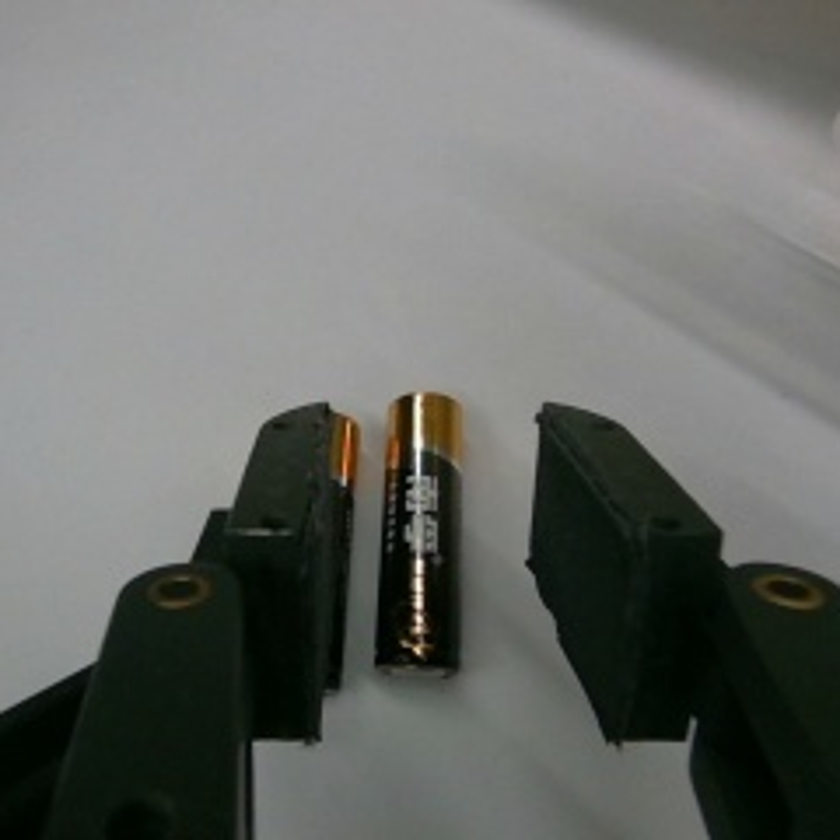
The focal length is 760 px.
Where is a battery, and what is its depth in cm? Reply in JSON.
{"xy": [421, 533], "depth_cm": 13.3}
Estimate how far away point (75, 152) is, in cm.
20.0
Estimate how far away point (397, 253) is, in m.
0.17
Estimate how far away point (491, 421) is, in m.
0.15
